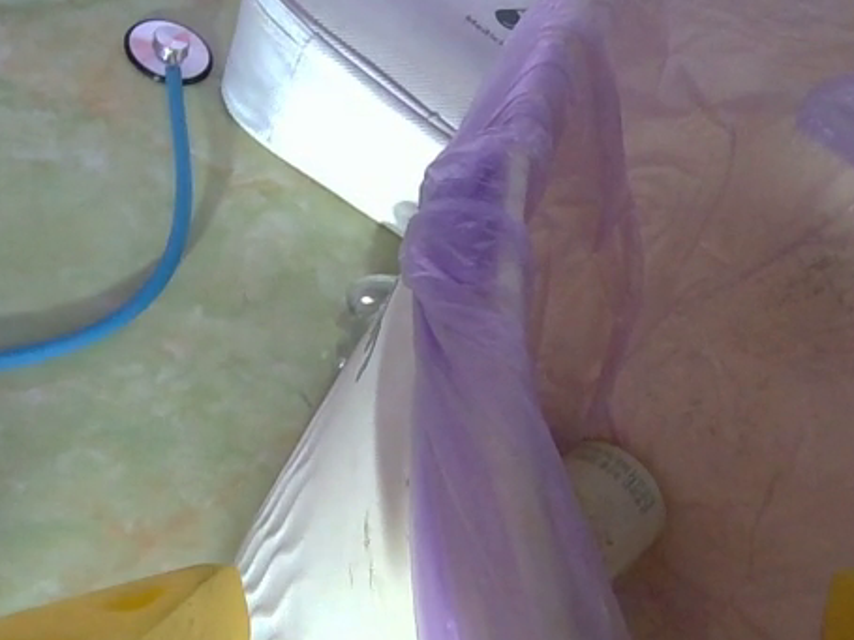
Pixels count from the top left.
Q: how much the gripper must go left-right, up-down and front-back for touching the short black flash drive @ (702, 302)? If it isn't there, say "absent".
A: absent
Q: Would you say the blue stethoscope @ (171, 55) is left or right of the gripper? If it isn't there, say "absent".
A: The blue stethoscope @ (171, 55)? left.
